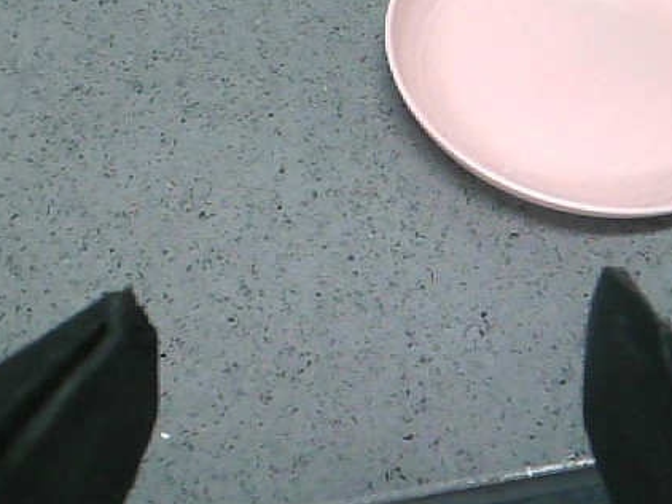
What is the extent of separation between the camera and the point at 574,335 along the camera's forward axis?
31.6cm

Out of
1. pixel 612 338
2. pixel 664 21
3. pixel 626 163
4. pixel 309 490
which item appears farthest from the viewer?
pixel 664 21

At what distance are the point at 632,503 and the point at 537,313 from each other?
8.97 inches

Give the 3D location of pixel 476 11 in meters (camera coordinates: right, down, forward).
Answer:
(0.074, -0.127, 0.400)

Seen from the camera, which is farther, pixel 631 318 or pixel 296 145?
pixel 296 145

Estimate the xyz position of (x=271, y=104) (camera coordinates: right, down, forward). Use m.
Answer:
(-0.031, -0.071, 0.377)

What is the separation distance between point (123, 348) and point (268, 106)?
0.289 meters

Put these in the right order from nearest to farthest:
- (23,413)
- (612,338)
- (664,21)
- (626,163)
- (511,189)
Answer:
(23,413) → (612,338) → (511,189) → (626,163) → (664,21)

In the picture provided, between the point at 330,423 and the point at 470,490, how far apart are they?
5.6 centimetres

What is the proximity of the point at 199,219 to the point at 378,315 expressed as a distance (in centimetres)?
8.9

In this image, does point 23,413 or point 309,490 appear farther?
point 309,490

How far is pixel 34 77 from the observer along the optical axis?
0.386 m

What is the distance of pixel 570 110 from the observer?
37.0cm

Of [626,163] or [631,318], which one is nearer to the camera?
[631,318]

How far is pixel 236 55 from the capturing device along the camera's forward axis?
0.393m

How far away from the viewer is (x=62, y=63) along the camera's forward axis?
0.391m

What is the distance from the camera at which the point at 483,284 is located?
1.076 feet

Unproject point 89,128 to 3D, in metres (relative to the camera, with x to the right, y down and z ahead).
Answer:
(-0.114, -0.058, 0.371)

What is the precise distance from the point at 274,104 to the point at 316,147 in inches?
1.31

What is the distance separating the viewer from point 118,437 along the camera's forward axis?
0.329ft

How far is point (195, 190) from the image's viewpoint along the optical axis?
1.158 ft

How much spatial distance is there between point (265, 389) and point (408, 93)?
0.141 meters

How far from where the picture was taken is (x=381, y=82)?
384 mm
